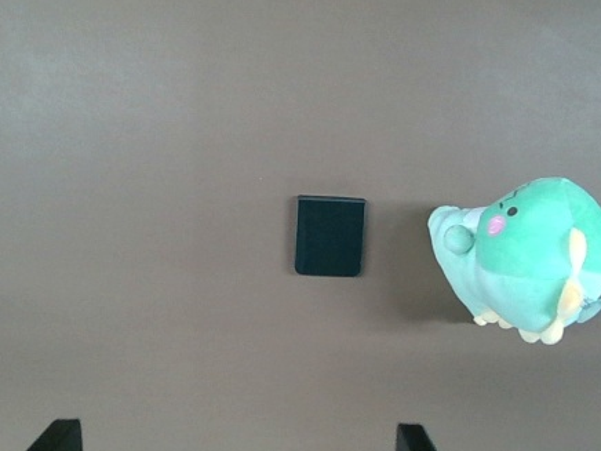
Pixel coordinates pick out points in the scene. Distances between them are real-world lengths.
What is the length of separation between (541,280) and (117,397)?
460 mm

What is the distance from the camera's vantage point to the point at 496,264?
43.6cm

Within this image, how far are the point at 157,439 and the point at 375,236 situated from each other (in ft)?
1.119

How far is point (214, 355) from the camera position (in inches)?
23.36

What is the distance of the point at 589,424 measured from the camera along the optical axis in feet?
2.013

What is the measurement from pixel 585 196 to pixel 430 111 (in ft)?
0.641

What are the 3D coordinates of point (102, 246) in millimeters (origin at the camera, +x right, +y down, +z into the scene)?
(-217, 23, 576)

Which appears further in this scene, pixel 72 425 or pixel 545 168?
pixel 545 168

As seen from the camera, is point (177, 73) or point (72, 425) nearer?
point (72, 425)

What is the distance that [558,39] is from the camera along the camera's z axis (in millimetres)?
566

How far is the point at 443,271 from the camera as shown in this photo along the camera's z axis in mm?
589

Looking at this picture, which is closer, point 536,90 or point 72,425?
point 72,425

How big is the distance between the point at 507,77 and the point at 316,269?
0.933 feet

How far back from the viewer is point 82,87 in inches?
21.98

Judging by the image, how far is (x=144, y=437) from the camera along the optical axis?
602 mm

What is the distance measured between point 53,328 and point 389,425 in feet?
1.304

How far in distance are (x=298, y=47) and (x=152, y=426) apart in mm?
452

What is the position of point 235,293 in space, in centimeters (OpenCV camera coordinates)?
(-7.3, 7.5, 58.6)

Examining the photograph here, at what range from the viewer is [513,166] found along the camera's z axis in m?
0.579

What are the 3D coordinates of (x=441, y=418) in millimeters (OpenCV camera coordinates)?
(161, 221, 608)

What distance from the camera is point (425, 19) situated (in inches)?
22.07
